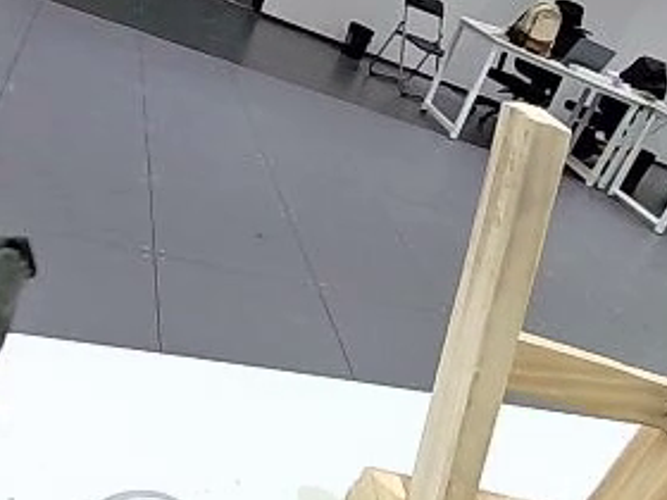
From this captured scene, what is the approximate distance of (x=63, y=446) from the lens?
1.241ft

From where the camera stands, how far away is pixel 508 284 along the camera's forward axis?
28.8 centimetres

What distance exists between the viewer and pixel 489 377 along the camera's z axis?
0.302m

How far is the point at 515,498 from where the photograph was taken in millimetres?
425

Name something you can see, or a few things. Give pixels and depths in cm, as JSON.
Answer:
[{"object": "stool", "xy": [482, 332], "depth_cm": 29.8}]

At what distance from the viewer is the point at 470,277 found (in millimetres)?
308

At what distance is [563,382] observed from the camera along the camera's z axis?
30.9cm

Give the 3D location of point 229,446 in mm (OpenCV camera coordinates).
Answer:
(-57, 110, 417)

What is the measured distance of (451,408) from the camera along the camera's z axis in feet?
1.047

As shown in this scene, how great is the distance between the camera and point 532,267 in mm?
286

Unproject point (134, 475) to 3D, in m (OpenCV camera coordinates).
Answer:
(-0.097, 0.112, 0.378)
